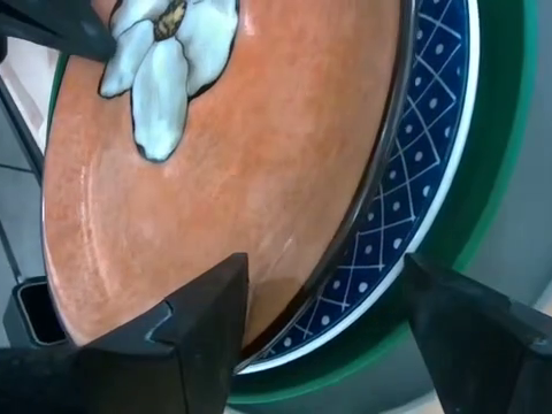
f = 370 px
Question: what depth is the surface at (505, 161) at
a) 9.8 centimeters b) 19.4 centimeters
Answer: a

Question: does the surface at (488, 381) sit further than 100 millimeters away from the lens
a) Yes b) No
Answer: b

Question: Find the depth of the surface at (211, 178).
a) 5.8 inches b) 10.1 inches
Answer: a

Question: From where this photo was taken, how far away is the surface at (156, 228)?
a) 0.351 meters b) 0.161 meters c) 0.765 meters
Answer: b

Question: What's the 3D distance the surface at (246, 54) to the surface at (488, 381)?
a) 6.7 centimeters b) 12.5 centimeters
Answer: b

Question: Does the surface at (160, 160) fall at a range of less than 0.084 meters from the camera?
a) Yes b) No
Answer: b

